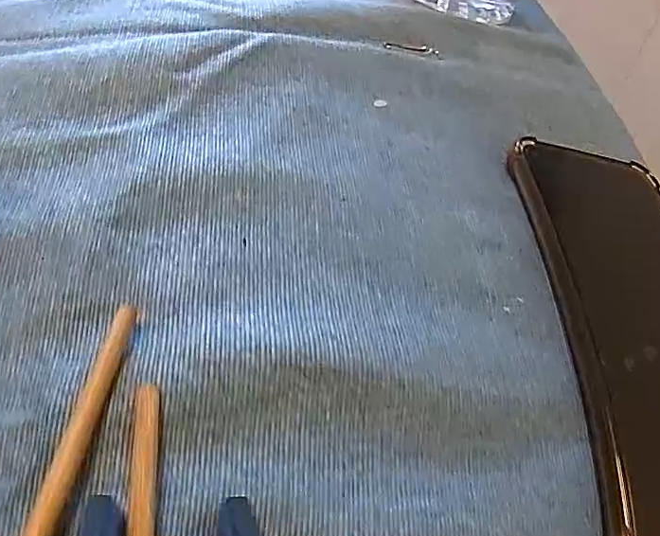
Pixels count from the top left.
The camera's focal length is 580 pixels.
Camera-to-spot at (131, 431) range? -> 12.8 cm.
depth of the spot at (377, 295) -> 17.1 cm.
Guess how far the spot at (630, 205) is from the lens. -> 22.0 cm.
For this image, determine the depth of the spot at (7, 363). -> 13.0 cm.
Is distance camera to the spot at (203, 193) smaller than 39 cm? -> Yes.
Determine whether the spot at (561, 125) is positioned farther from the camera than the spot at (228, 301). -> Yes.
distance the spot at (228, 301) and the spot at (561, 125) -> 19.1 cm.
